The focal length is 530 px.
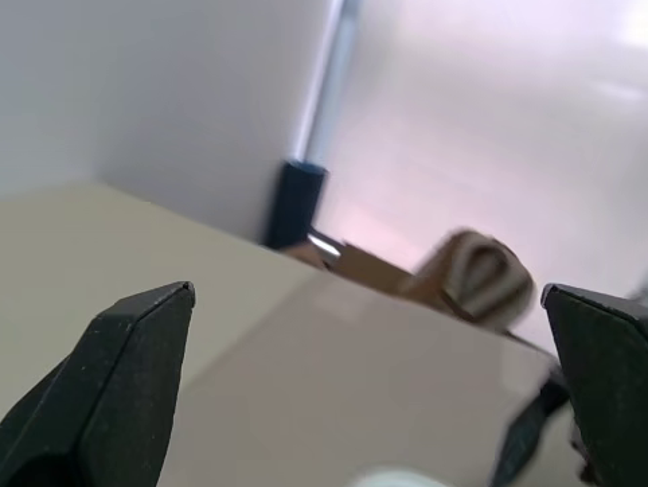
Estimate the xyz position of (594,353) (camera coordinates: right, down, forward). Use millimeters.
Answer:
(43, 18, 84)

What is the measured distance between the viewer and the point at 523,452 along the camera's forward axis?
0.802ft

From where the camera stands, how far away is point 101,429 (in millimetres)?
61

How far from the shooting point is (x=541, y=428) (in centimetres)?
25.5

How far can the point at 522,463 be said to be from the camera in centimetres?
24.2

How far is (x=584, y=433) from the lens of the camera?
0.086 m

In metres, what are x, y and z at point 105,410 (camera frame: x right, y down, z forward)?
(-0.026, 0.020, 0.063)

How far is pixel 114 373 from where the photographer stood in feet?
0.217

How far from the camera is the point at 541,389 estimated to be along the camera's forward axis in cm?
27.5

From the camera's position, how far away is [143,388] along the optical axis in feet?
0.243

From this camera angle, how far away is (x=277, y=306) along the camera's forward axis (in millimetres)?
580

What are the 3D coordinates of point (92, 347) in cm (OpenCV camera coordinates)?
(-3.1, 1.4, 7.0)
